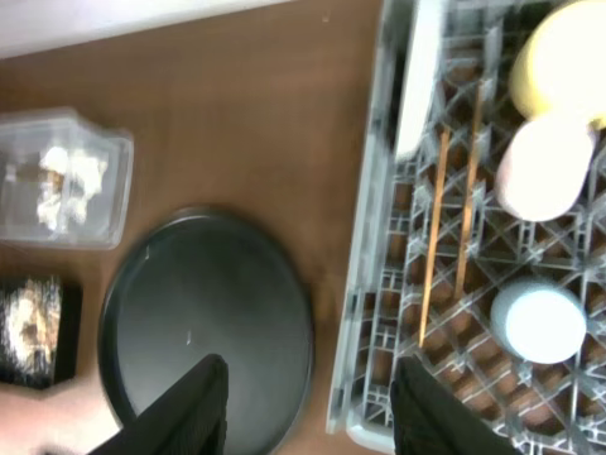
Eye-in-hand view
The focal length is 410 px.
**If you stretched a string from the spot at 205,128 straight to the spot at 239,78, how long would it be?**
0.092 m

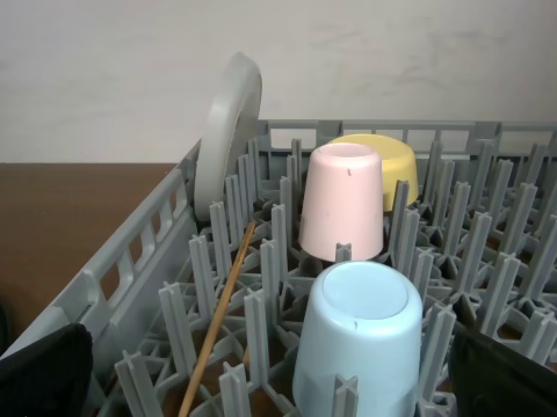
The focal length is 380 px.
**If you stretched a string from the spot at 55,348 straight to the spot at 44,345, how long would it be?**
0.002 m

